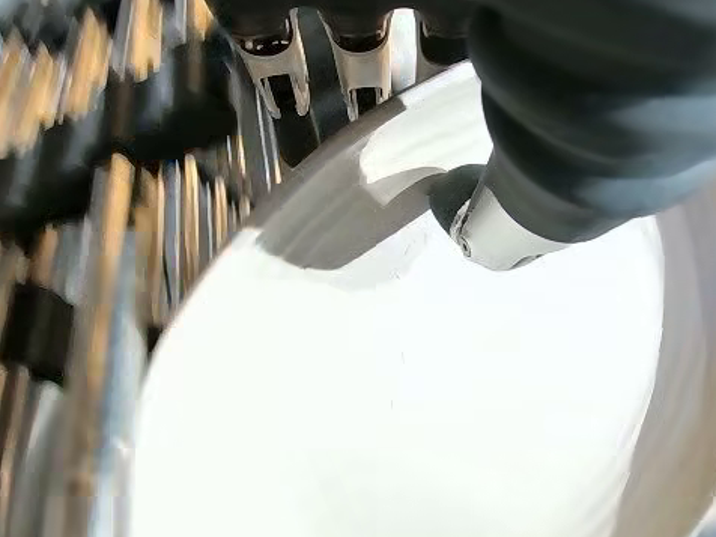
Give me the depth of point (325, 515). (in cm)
14.6 cm
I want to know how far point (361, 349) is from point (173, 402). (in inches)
2.0 in
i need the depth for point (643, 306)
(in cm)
16.0 cm
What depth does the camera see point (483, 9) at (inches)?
2.3 in
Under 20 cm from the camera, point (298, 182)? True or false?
True
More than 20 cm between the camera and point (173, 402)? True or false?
False
